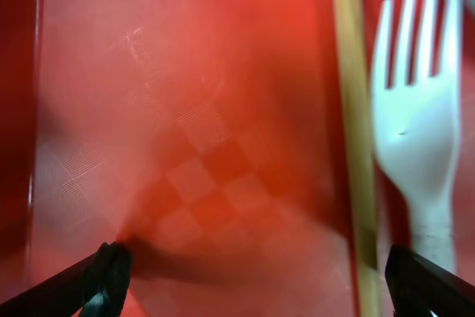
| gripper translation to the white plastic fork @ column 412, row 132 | 50 mm to the right, 40 mm up, 14 mm forward |
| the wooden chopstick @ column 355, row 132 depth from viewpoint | 91 mm |
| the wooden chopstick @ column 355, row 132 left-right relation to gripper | right |
